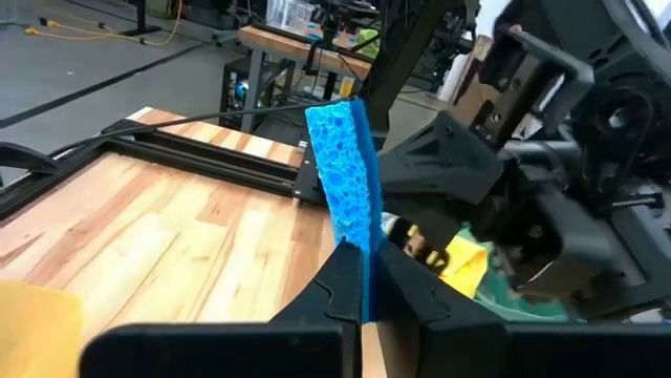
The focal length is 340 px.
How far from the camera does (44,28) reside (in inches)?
126.82

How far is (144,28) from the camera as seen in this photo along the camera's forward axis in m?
3.975

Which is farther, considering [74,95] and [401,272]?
[74,95]

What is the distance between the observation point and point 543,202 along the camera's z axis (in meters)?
0.191

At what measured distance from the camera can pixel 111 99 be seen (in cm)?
249.5

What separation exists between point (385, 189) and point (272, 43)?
167.6 cm

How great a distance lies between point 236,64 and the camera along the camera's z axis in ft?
7.798

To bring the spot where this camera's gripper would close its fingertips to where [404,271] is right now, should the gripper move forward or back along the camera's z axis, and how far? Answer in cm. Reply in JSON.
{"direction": "back", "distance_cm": 3.1}

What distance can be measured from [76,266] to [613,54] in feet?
1.635

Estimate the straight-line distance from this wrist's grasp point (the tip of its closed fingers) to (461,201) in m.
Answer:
0.122

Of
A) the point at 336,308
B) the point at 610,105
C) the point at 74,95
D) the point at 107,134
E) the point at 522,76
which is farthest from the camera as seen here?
the point at 74,95

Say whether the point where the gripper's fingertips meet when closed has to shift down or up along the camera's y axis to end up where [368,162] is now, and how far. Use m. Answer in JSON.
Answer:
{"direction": "up", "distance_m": 0.027}

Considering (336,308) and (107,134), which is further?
(107,134)

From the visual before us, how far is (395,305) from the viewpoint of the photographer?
0.237ft

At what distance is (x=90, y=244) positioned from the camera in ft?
1.267

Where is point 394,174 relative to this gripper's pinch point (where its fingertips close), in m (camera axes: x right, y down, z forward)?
(0.023, -0.029, 0.087)

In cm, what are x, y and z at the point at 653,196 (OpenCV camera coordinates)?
(18.3, 0.3, 19.4)

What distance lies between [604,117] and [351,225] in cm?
19.6

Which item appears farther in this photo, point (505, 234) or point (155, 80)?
point (155, 80)

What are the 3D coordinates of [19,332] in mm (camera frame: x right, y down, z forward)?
(-248, 109, 262)

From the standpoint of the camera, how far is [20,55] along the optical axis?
8.804ft

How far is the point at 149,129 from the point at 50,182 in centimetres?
18.3

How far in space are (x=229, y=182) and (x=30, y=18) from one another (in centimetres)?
432.3

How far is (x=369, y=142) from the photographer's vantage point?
95mm

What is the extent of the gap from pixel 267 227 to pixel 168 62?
3.658 meters

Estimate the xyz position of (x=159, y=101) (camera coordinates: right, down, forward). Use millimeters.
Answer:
(-1407, -720, 2672)

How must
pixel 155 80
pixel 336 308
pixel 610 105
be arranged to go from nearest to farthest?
pixel 336 308
pixel 610 105
pixel 155 80
